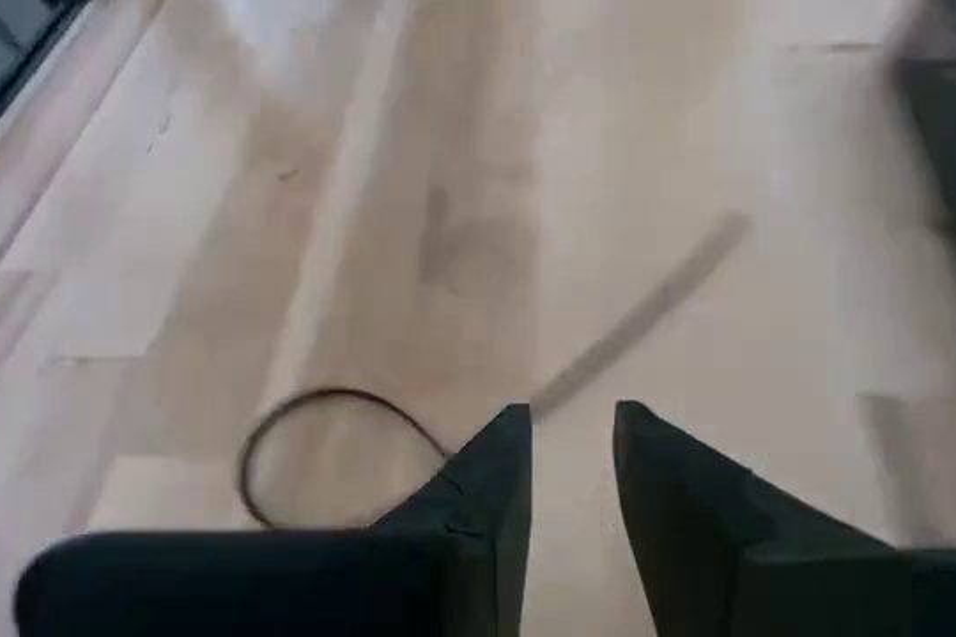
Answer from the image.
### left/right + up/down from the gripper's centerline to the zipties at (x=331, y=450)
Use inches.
Move the gripper 2.6 inches to the left and 1.6 inches down.

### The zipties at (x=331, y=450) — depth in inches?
The zipties at (x=331, y=450) sit about 6.7 inches away.

